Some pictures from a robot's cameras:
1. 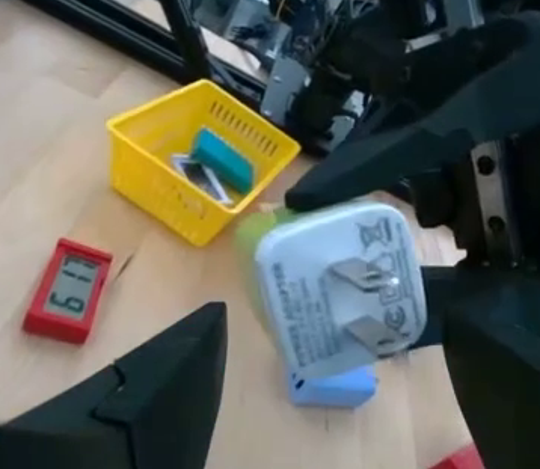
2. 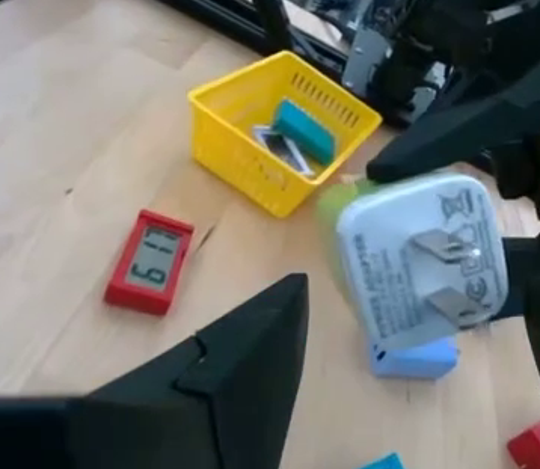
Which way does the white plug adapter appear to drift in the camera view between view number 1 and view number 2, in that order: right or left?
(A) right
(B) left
A
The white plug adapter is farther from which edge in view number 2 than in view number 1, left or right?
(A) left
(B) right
A
